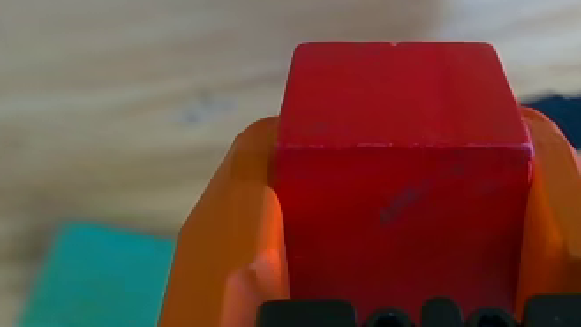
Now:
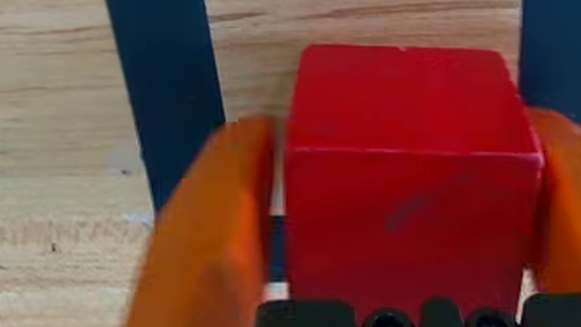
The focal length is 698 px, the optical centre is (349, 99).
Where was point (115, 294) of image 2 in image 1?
out of view
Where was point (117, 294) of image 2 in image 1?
out of view
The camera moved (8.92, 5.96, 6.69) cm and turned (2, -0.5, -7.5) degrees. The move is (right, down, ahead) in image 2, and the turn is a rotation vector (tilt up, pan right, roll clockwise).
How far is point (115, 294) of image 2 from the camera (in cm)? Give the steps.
Same point in image 1: out of view, so can't triangulate
Depth by eye ≈ 17.3 cm
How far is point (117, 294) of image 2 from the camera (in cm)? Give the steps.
Same point in image 1: out of view, so can't triangulate
Depth by eye ≈ 17.3 cm
